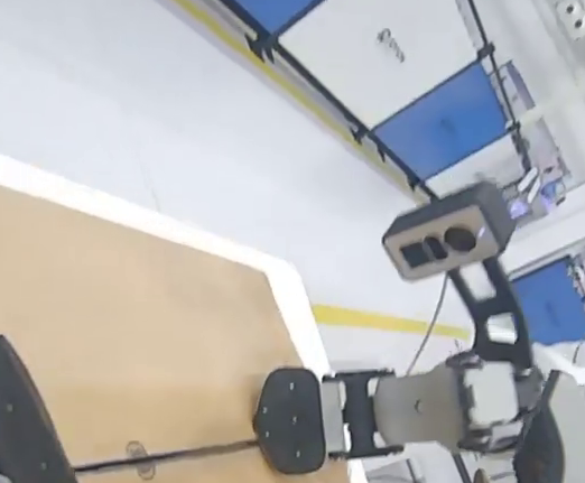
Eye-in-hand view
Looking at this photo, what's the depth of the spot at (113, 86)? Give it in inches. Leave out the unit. 76
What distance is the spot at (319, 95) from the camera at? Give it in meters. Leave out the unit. 3.97
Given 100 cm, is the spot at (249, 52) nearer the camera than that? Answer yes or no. no
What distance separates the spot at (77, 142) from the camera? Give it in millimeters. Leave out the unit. 1628
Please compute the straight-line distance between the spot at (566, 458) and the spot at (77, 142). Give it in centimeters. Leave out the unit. 171
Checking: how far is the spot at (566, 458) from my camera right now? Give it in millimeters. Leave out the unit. 84
